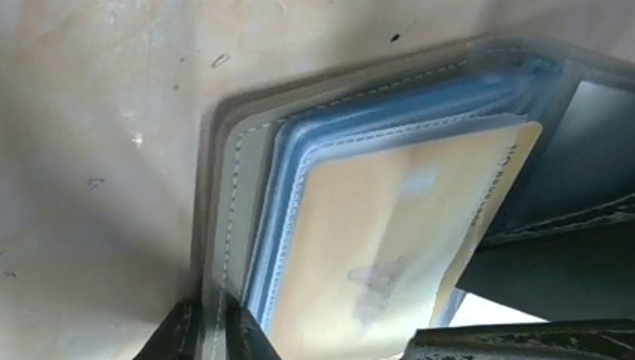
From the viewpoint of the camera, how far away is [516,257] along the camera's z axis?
0.17m

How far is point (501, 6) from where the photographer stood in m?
0.14

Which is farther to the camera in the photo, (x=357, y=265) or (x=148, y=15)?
(x=357, y=265)

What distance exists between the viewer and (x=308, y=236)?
14.0 centimetres

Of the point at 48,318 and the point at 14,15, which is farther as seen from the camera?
the point at 48,318

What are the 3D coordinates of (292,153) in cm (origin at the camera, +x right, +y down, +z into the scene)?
(-0.5, -0.5, 12.2)

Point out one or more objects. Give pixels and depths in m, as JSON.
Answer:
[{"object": "card holder", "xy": [236, 209], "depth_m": 0.129}]

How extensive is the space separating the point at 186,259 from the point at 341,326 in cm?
5.8

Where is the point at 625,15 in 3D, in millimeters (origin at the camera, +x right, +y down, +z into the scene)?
(73, -39, 174)

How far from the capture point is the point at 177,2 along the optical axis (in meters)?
0.09

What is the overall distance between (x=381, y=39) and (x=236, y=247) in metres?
0.05

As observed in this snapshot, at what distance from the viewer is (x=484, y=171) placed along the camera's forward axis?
154 millimetres

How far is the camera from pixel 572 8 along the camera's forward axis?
0.16 meters

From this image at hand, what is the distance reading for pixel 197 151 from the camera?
11.5cm

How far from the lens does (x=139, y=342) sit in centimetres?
10.9

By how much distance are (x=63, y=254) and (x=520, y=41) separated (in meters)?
0.11

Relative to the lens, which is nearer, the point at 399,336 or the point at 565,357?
the point at 565,357
